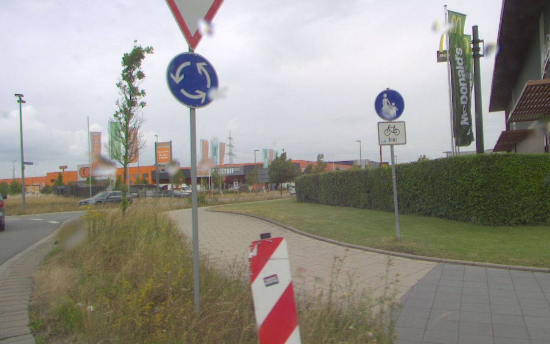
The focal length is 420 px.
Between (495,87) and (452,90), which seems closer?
(452,90)

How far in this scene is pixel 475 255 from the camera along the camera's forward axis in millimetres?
6424

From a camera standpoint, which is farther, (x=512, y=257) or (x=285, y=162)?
(x=285, y=162)

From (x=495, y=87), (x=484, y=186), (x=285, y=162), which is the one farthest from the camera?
(x=285, y=162)

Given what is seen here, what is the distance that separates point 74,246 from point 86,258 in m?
0.99

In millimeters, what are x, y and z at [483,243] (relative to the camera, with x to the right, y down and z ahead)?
(3883, 1287, 7365)

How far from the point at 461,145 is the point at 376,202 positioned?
1266 centimetres

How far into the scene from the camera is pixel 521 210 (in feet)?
30.1

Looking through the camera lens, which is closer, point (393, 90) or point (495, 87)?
point (393, 90)

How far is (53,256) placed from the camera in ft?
28.1

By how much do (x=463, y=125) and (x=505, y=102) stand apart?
24980mm

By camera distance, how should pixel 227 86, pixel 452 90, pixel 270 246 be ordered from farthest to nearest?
pixel 452 90, pixel 270 246, pixel 227 86

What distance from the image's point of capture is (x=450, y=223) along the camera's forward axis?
10.5m

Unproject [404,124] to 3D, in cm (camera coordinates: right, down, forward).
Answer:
(254, -90, 797)

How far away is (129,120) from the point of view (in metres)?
14.9

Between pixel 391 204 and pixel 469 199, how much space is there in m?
4.00

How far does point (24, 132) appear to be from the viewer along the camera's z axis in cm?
2792

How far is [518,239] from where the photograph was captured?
7635mm

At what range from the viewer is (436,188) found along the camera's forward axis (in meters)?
11.5

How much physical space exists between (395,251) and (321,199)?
13.7 m

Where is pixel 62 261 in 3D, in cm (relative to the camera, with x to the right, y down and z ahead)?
(-368, 152, 772)

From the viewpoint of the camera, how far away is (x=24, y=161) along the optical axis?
2774 centimetres

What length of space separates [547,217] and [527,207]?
464mm
